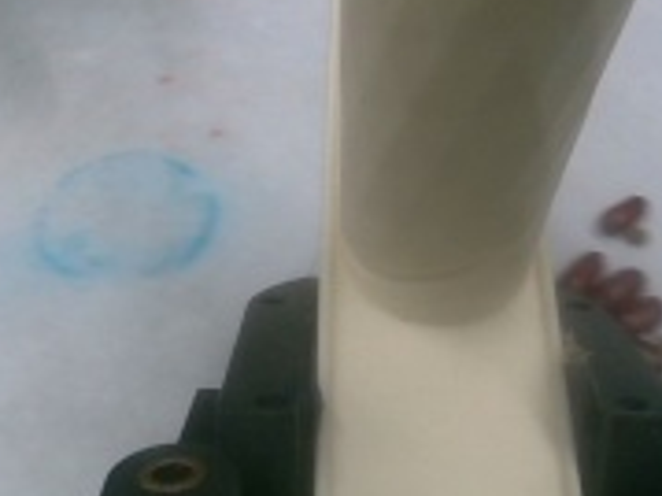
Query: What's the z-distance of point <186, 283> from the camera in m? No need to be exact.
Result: 0.20
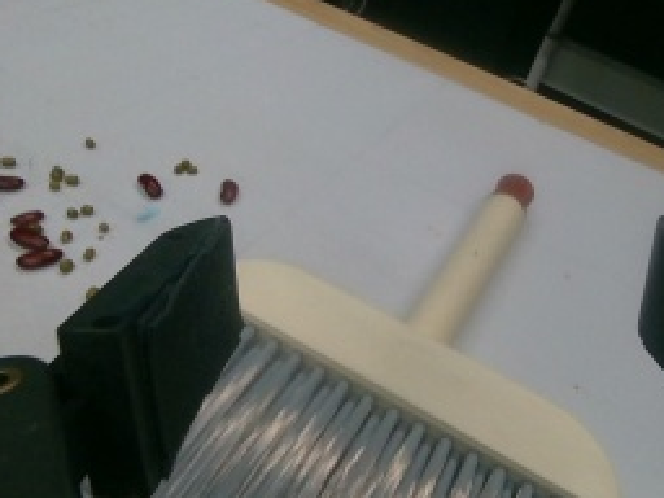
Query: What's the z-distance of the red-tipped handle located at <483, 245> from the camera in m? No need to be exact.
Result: 0.28
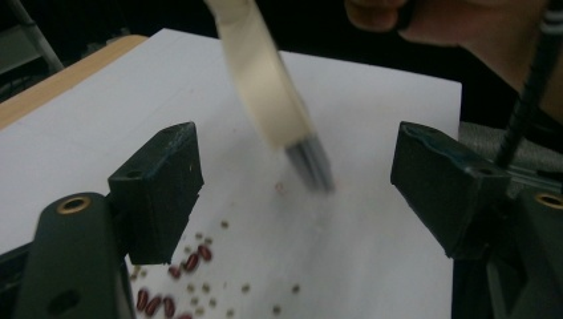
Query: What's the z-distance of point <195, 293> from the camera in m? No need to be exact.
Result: 0.21
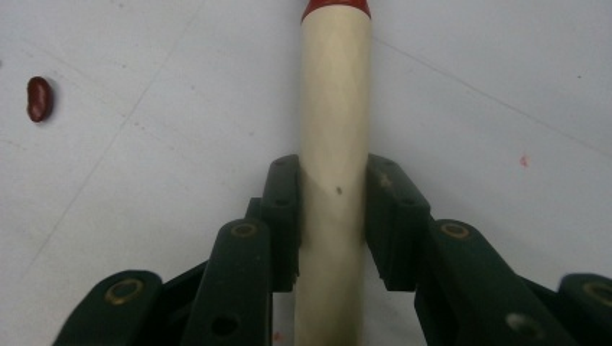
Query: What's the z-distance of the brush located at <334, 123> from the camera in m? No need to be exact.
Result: 0.08
